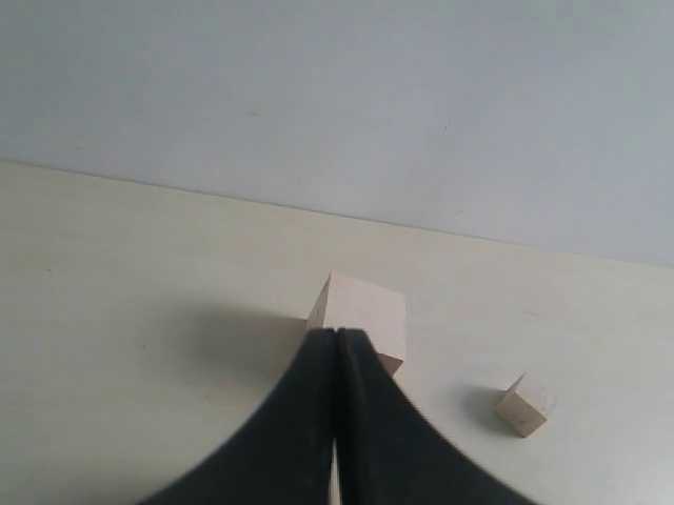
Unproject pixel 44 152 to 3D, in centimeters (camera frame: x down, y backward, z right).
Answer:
(-8.4, -57.1, -31.6)

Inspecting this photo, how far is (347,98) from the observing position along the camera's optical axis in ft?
1.91

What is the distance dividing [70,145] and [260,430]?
0.58 metres

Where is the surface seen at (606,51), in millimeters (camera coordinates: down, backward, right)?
(-201, -591, 306)

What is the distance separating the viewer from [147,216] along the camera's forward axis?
584 mm

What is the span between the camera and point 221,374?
47.3 cm

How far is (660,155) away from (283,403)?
0.80 meters

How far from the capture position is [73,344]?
446 mm

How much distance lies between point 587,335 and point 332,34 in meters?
0.52

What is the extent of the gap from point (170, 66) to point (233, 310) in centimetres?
25.5

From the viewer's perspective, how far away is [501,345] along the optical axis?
633 mm

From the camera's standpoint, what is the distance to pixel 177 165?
0.61 m

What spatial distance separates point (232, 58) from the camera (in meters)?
0.53

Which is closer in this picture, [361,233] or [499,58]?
[499,58]

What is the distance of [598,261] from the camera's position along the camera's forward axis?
2.821 ft

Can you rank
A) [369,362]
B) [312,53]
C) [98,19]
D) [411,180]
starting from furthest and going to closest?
1. [411,180]
2. [312,53]
3. [98,19]
4. [369,362]

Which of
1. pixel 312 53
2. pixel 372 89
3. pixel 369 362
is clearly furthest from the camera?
pixel 372 89

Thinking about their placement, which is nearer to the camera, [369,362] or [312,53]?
[369,362]

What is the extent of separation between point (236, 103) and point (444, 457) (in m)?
0.54

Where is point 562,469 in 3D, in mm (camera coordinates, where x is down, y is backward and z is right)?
(243, -529, 230)

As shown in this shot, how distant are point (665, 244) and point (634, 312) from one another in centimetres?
17.2

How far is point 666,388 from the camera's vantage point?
0.68 metres

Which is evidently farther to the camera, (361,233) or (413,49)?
(361,233)
